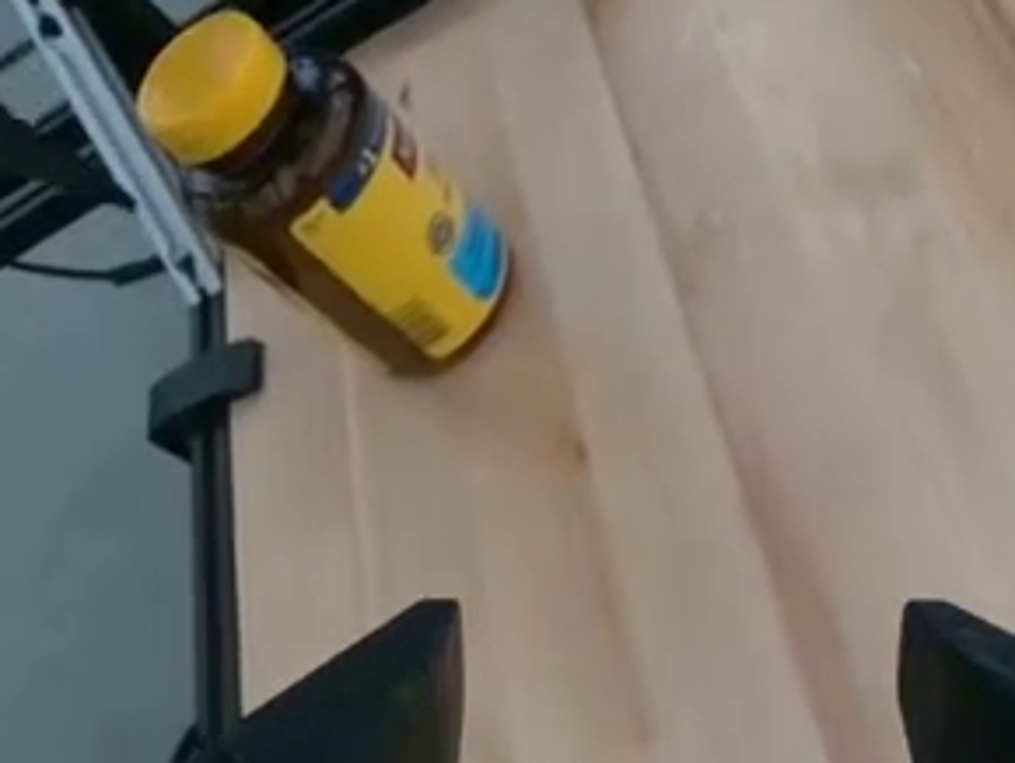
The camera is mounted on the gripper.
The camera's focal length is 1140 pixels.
width across the amber-yellow bottle: 6.5 centimeters
the yellow cap width across: 4.5 centimeters
the amber-yellow bottle real-world length: 14.1 centimeters
depth to the yellow cap: 33.7 centimeters
